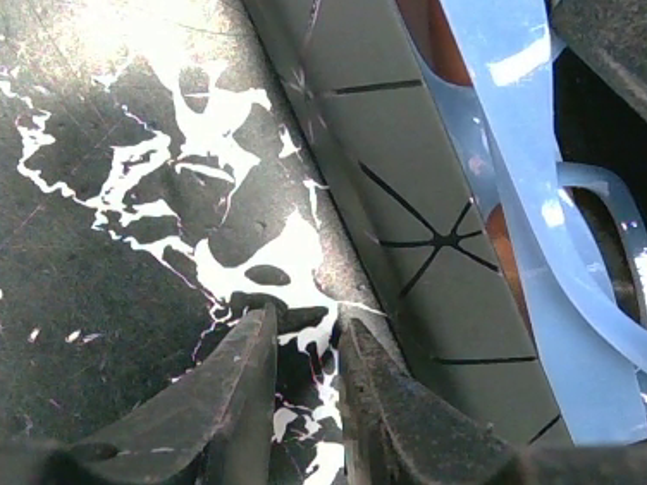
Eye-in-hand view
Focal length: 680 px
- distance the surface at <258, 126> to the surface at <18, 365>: 71 millimeters
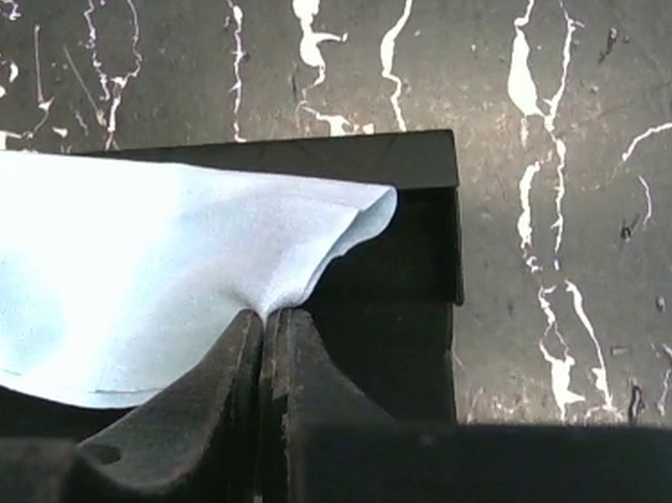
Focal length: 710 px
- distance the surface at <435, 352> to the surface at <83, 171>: 124 millimeters
